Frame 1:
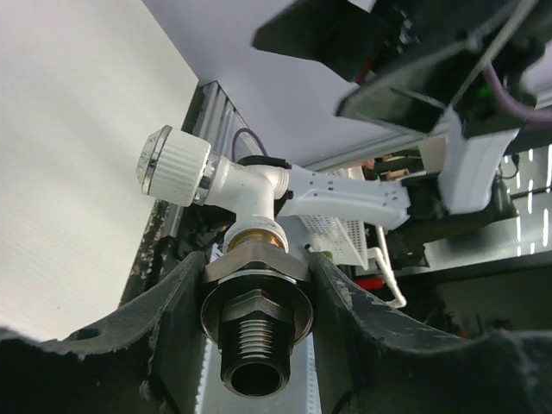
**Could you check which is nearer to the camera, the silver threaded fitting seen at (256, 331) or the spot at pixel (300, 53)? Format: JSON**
{"result": "silver threaded fitting seen at (256, 331)"}

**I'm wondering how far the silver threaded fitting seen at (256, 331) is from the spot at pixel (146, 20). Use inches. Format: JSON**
{"result_in": 24.1}

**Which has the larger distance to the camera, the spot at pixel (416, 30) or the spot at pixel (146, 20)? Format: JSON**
{"result": "spot at pixel (146, 20)"}

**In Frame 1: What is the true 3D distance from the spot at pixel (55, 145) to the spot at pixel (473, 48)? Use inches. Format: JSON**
{"result_in": 14.9}

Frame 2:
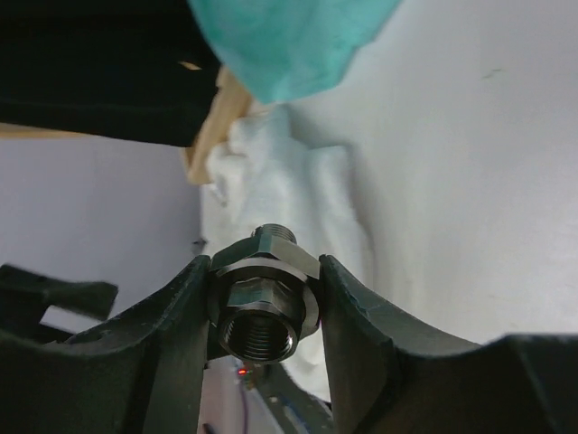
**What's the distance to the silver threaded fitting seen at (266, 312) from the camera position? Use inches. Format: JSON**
{"result_in": 4.6}

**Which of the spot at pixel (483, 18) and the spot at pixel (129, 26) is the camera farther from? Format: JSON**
{"result": "spot at pixel (129, 26)"}

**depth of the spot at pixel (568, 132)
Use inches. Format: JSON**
{"result_in": 8.1}

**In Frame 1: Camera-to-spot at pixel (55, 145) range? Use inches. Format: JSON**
{"result_in": 14.8}

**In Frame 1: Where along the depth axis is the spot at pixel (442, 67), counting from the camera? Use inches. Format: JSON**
{"result_in": 9.1}

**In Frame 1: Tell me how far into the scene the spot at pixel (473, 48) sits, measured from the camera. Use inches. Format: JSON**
{"result_in": 8.8}

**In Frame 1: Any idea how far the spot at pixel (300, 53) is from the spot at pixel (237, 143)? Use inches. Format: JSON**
{"result_in": 19.3}

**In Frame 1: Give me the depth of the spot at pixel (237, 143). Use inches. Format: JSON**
{"result_in": 30.2}

